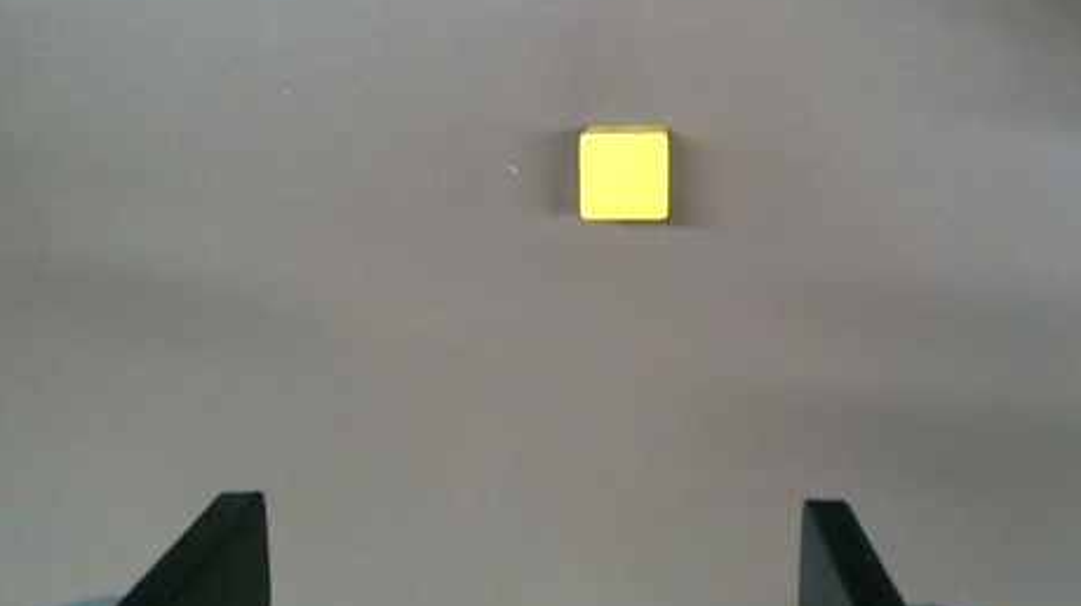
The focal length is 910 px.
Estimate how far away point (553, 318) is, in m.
0.579
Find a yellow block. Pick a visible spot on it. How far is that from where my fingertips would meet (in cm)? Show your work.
Where the fingertips would meet: pixel (542, 522), depth ≈ 16.4 cm
Yellow block: pixel (626, 158), depth ≈ 51.2 cm
Ahead = object depth - fingertip depth = 51.2 - 16.4 = 34.8 cm
Right of the fingertips ≈ 2.4 cm
Down from the fingertips ≈ -7.8 cm
Straight-line distance = √(ahead² + right² + down²) = √(34.8² + 2.4² + (-7.8)²) = 35.7 cm
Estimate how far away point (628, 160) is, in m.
0.512
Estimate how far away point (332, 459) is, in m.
0.603
